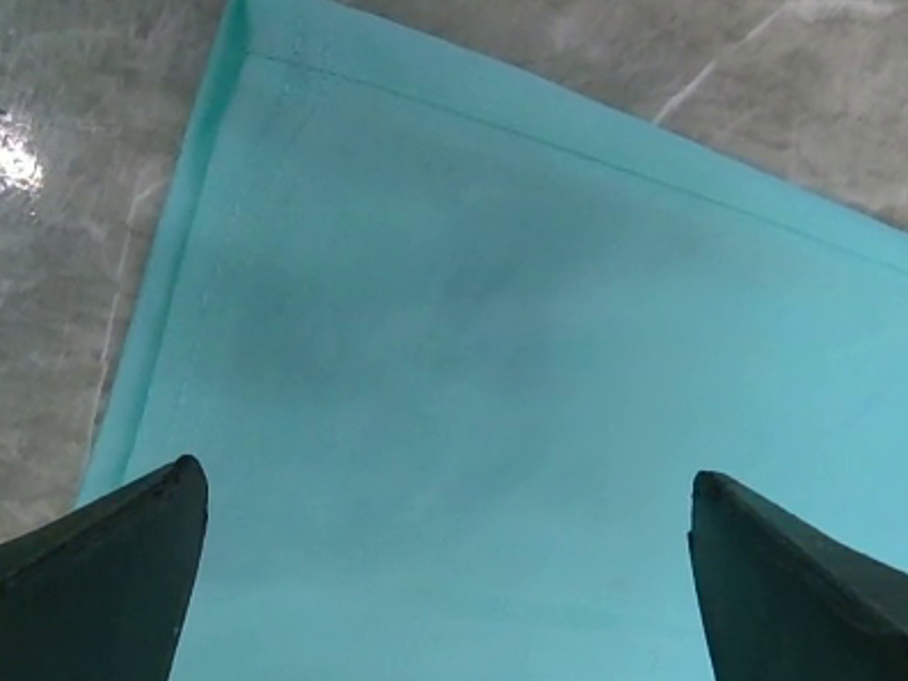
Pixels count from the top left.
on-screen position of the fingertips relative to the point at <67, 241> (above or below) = Below.
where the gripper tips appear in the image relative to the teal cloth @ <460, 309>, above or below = Below.
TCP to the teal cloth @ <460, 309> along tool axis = 7.0 cm.
